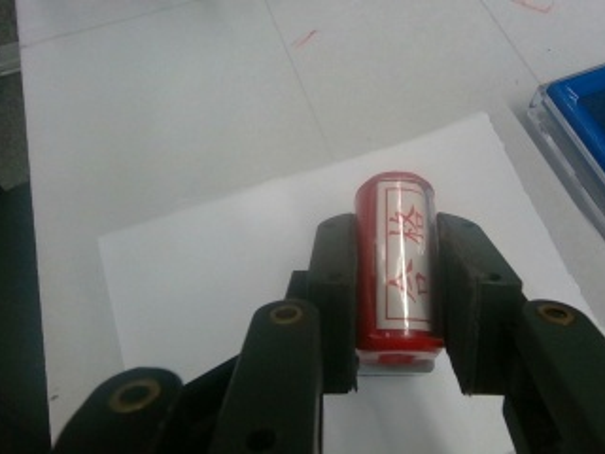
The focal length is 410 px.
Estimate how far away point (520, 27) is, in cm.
18.1
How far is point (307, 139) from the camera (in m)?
0.158
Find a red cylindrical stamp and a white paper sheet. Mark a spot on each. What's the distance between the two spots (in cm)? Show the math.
Red cylindrical stamp: at (399, 343), depth ≈ 8.2 cm
White paper sheet: at (199, 263), depth ≈ 13.7 cm
Difference in the image plane ≈ 6.2 cm
Depth difference = 13.7 - 8.2 = 5.5 cm
Distance = sqrt(difference in the image plane^2 + depth difference^2) = sqrt(6.2^2 + 5.5^2) = 8.3 cm
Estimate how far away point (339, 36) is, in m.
0.178
